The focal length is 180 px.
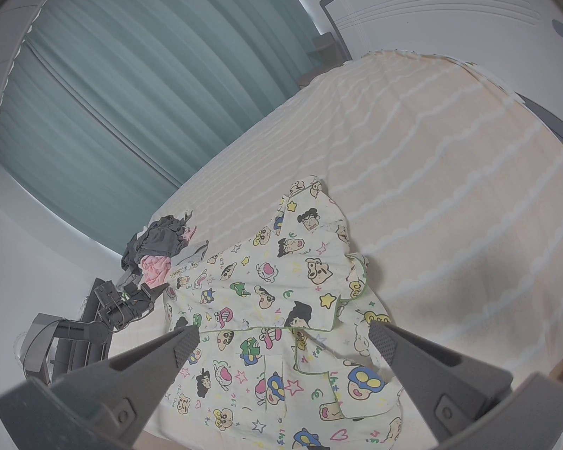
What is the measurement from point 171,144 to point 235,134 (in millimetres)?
559

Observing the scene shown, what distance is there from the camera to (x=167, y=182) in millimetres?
1555

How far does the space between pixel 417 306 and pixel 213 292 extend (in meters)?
0.382

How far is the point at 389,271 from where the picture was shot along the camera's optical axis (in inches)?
9.14

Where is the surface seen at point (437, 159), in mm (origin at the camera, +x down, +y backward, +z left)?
(-112, -238, -259)

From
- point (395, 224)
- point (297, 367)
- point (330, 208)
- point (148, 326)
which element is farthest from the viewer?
point (148, 326)

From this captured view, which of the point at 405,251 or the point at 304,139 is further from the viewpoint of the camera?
the point at 304,139

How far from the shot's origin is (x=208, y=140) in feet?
4.554

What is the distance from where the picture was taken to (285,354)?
0.231 meters

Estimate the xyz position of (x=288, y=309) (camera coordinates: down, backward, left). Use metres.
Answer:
(0.125, -0.256, -0.011)

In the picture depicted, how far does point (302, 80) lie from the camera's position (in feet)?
3.994

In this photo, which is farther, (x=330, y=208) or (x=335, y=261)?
(x=330, y=208)

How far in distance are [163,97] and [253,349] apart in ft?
5.423

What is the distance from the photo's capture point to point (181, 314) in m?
0.411

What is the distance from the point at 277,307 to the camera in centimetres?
27.3

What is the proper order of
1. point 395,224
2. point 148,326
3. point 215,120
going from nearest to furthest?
point 395,224 → point 148,326 → point 215,120

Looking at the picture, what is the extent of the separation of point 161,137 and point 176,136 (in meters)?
0.140

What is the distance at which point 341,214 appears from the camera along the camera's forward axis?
333 mm

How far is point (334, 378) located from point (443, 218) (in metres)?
0.262

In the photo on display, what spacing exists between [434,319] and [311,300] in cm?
16.3

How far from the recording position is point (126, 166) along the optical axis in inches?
52.45

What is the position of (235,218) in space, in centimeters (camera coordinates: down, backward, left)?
(-2.2, -54.8, 14.0)

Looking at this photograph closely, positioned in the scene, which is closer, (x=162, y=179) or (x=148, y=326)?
(x=148, y=326)
